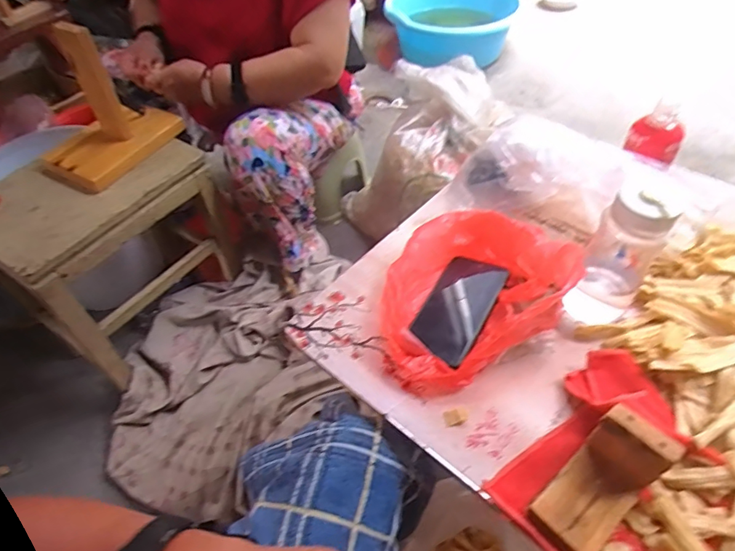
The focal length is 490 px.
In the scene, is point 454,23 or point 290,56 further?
point 454,23

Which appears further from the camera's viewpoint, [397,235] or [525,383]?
[397,235]

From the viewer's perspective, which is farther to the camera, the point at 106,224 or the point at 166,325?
the point at 166,325

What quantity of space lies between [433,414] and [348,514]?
132mm

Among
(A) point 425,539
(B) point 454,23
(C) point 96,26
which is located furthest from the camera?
(B) point 454,23

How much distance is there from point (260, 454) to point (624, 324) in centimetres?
46.6

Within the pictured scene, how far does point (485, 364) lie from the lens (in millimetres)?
530

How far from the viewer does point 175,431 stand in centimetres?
99.4

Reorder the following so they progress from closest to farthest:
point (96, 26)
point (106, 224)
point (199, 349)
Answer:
point (106, 224), point (199, 349), point (96, 26)

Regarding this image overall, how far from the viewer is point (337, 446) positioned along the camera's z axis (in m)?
0.518

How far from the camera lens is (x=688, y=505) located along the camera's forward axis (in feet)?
1.459

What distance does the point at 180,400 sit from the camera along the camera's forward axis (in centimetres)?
102.8

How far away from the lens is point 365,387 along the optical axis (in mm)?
557

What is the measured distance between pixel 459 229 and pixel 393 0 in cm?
204.8

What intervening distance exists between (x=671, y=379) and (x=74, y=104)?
152.1 centimetres

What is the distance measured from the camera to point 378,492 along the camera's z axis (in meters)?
0.502

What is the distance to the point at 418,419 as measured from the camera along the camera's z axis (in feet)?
1.724

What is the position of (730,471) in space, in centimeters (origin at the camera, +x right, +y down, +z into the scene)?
(32.9, 17.8, 44.6)

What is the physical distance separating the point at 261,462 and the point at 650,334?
48.0 cm

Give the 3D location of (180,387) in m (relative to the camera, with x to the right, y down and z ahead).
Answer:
(-0.391, 0.234, 1.031)

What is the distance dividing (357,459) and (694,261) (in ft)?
1.570

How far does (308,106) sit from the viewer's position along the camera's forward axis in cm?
105.9

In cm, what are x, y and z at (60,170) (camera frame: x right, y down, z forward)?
(-53.4, -18.4, 85.6)
